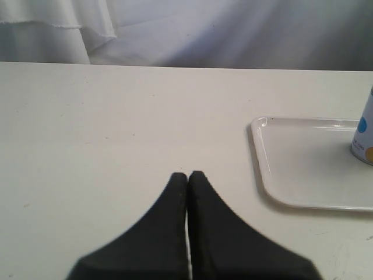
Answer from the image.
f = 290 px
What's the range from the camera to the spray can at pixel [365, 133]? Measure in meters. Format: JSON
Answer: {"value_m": 0.381}
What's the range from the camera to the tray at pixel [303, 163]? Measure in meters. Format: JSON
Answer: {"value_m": 0.395}
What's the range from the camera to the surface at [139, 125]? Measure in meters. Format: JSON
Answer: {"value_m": 0.481}
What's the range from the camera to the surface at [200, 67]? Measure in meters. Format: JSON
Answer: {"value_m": 0.915}
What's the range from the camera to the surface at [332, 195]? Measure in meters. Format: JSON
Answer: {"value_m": 0.348}
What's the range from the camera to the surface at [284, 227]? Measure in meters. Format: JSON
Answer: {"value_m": 0.313}
